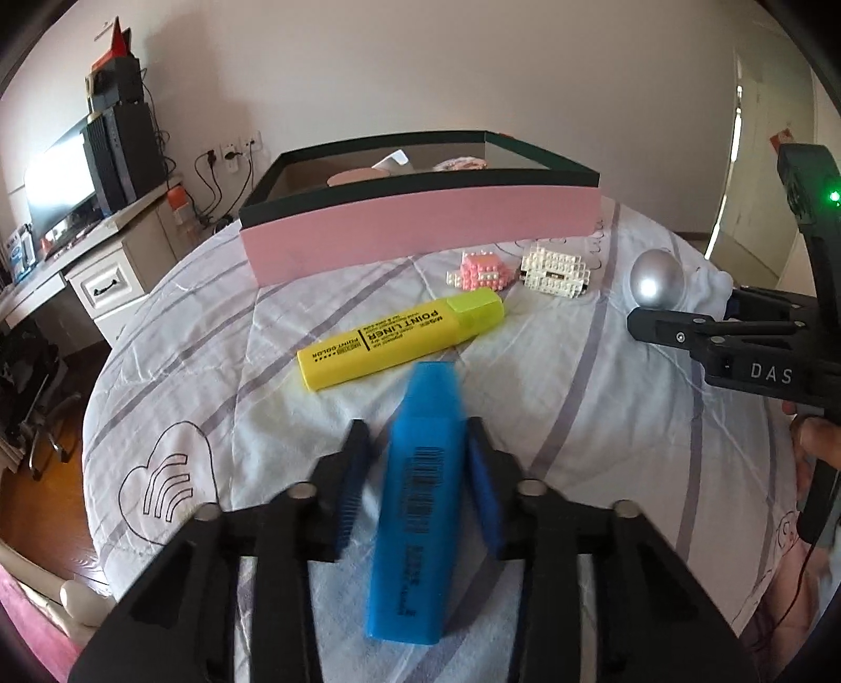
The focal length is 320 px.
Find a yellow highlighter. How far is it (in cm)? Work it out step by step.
Pixel: (400, 342)
Endpoints: (301, 373), (502, 302)
Size in pixels = sqrt((502 - 301)^2 + (373 - 302)^2) = 213 px
True size: about 10.0 cm
Depth = focal length * true size / size in pixels = 320 * 10.0 / 213 = 15.0 cm
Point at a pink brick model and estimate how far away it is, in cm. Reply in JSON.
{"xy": [481, 271], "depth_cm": 17.5}
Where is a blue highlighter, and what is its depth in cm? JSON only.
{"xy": [418, 505], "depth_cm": 8.9}
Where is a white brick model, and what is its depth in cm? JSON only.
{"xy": [555, 268], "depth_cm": 17.1}
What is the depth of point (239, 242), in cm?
26.6
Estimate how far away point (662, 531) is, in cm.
7.5
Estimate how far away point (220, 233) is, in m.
0.296
